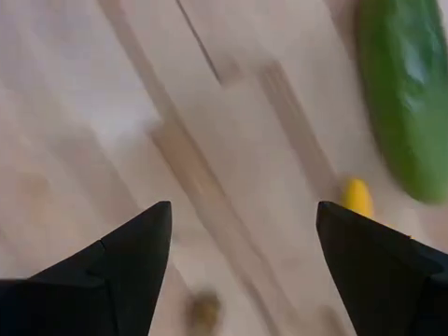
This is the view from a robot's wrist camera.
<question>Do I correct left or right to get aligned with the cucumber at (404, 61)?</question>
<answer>Right!</answer>
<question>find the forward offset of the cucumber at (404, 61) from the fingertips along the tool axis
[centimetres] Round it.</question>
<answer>The cucumber at (404, 61): 9 centimetres.</answer>
